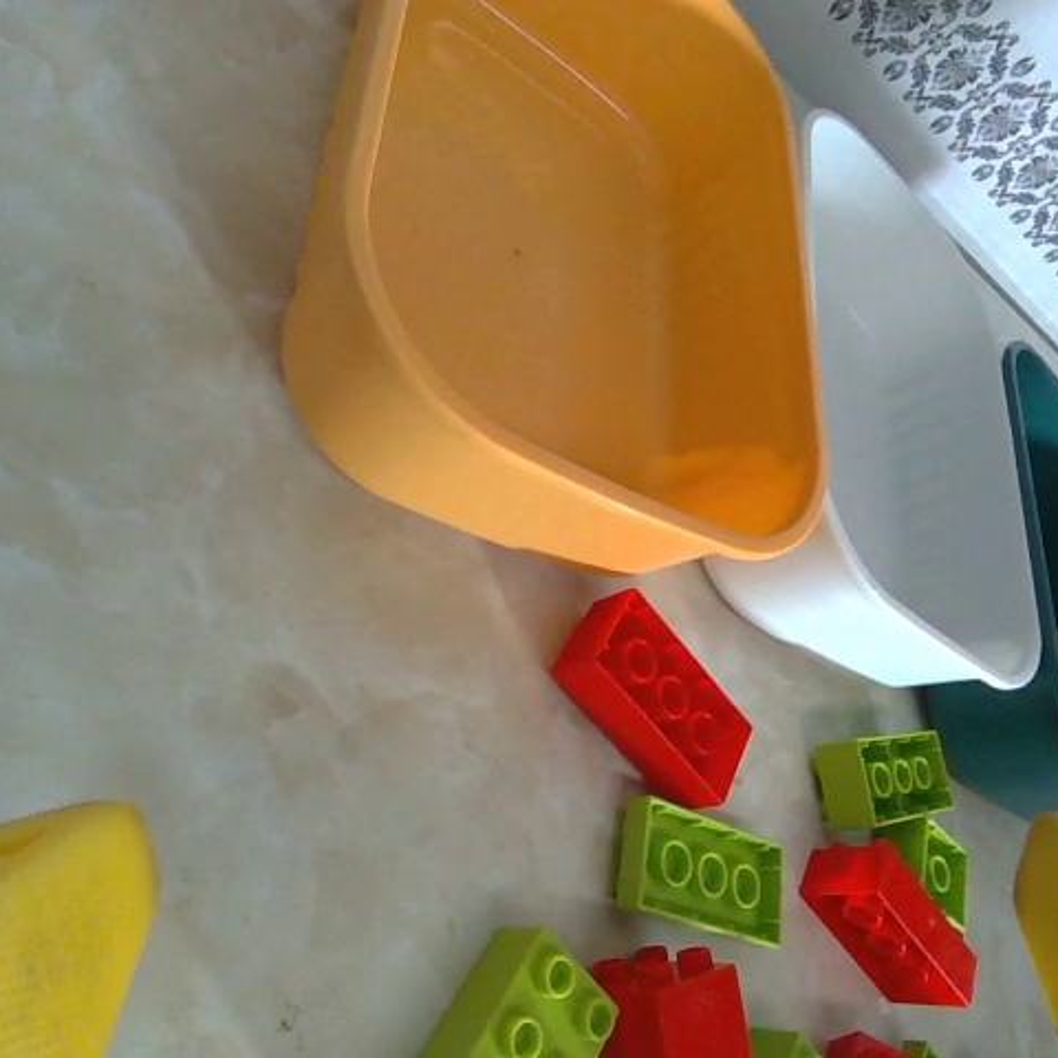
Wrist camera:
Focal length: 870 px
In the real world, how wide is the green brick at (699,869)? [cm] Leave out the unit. 3.1
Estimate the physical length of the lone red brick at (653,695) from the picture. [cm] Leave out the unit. 6.8
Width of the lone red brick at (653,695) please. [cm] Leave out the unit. 3.6
